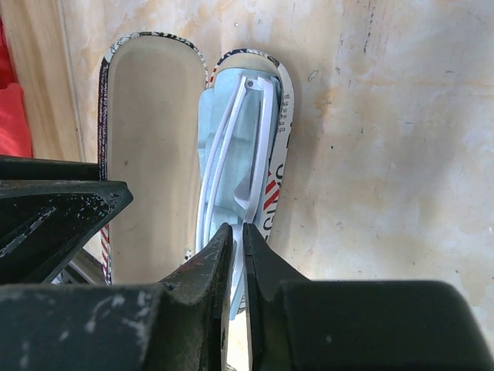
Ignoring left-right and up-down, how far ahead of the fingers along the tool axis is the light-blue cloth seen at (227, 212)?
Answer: 8 millimetres
